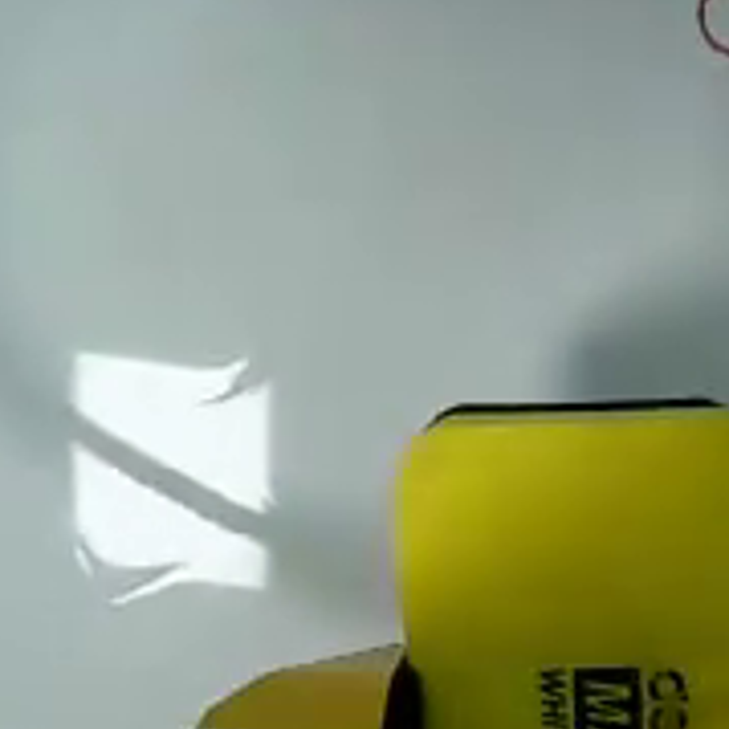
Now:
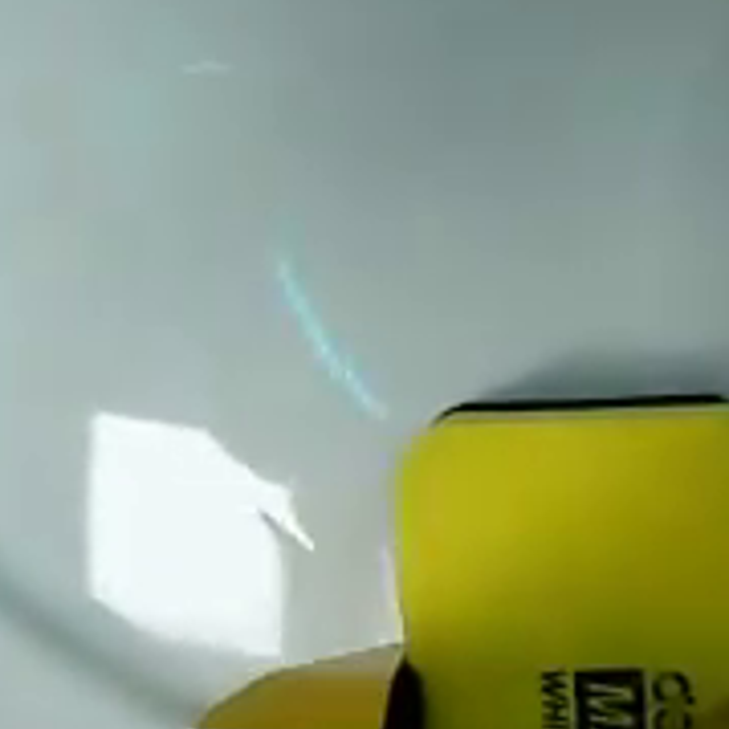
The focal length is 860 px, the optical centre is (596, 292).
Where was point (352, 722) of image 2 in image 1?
on the gripper
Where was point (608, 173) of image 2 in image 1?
[632, 351]
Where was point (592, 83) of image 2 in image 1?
[621, 277]
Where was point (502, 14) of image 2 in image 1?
[549, 215]
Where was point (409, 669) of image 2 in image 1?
on the gripper
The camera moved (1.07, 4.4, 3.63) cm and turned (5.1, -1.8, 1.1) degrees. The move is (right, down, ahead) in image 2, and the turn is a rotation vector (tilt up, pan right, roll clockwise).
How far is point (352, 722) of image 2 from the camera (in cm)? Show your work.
In image 1: it moves with the camera, so can't triangulate
Estimated depth ≈ 8.1 cm
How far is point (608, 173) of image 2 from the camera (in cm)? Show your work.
In image 1: (632, 351)
Lens distortion: small
Corrected for the turn = (632, 351) rotated by (-5.1, 1.8, -1.1) degrees = (662, 428)
Disparity in y = 428 - 173 = 255 px
Pixels from centre = 428 - 292 = 136 px
Depth = (focal length · move down - pixels from centre · move ahead) / disparity = (860 · 4.4 - 136 · 3.63) / 255 = (3784 - 493.68) / 255 = 3290.32 / 255 = 12.9 cm
